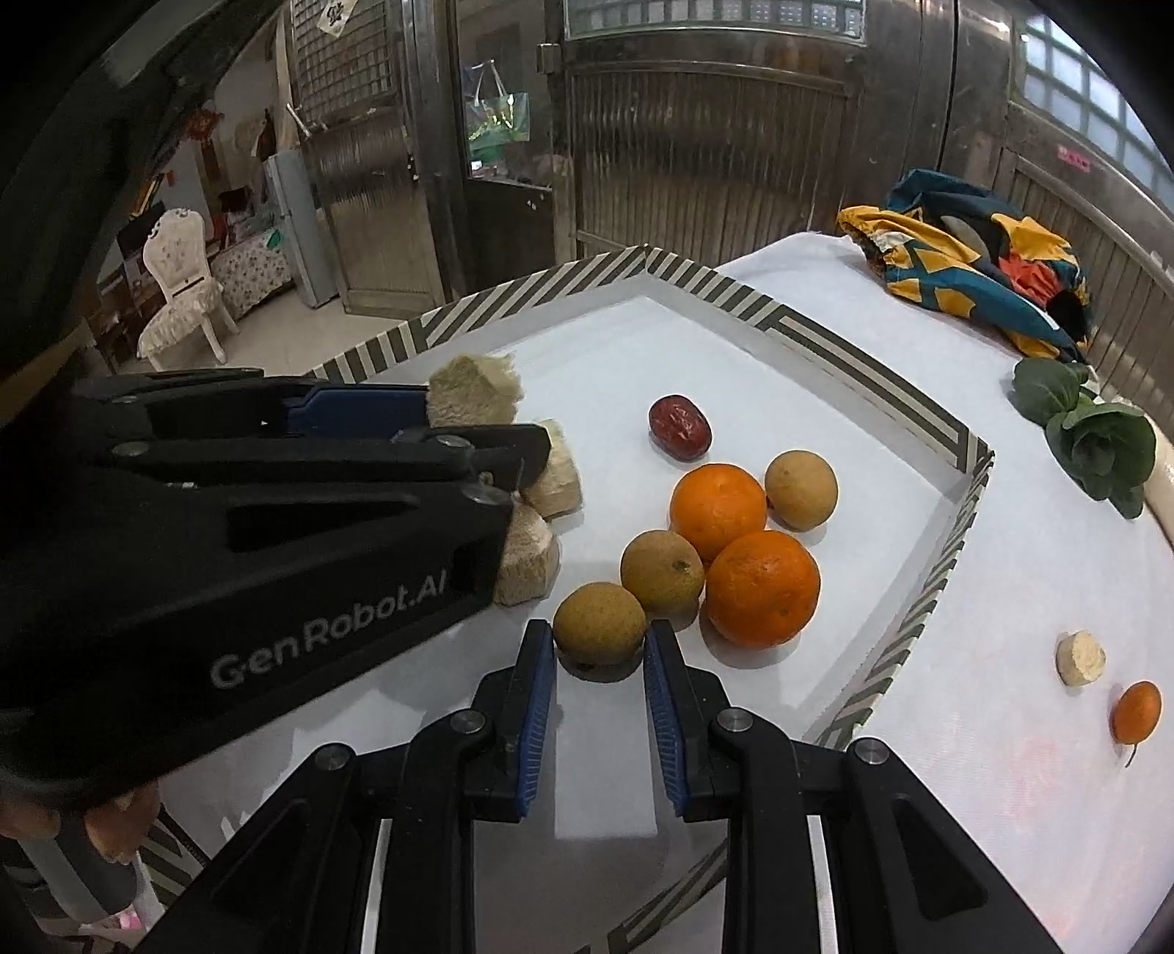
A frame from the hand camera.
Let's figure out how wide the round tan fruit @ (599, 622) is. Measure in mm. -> 25 millimetres
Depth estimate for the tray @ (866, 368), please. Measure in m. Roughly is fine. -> 0.17 metres
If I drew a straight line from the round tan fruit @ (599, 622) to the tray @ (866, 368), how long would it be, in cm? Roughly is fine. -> 17 centimetres
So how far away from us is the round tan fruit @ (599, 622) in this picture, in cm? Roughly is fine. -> 11 centimetres
